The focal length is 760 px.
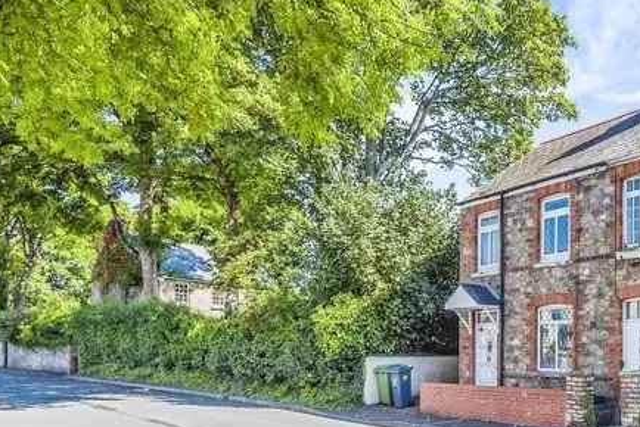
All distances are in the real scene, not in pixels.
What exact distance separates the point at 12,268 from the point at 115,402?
35528 millimetres

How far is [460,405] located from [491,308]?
4056mm

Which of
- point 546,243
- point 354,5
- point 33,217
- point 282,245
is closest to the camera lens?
point 354,5

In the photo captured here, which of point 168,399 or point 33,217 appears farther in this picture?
point 33,217

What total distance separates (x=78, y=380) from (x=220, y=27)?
27.8 metres

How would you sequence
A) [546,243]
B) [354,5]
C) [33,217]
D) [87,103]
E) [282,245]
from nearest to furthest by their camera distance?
[354,5], [87,103], [546,243], [282,245], [33,217]

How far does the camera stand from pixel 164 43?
22.9 feet

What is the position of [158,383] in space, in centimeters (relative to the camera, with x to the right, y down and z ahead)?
(-613, 649, 2926)

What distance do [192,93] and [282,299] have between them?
1740 cm

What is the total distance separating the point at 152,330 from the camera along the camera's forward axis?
31.6 metres

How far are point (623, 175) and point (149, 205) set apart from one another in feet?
72.1

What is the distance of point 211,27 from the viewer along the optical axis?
22.5 ft

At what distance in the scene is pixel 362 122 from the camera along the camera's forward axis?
758 cm

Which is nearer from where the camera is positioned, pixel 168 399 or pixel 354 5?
pixel 354 5

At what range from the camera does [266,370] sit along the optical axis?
24.4 m

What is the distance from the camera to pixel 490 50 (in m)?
29.2

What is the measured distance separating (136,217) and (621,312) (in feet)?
84.1

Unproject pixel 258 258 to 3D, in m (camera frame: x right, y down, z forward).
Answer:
(-2.09, 1.55, 26.32)

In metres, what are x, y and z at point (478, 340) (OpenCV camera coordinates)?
(4.60, 3.70, 21.79)

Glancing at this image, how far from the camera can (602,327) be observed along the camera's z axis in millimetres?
17696

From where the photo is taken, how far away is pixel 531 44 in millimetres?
28422

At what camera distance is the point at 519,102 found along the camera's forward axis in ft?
98.2

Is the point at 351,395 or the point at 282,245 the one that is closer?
the point at 351,395
